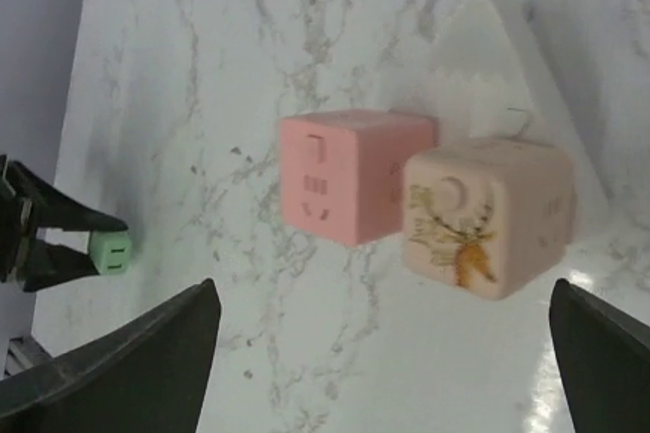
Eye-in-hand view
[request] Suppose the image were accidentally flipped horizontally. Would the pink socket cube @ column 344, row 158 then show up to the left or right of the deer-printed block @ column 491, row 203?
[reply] right
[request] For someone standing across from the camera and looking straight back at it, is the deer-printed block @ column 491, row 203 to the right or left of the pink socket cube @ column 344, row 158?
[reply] left
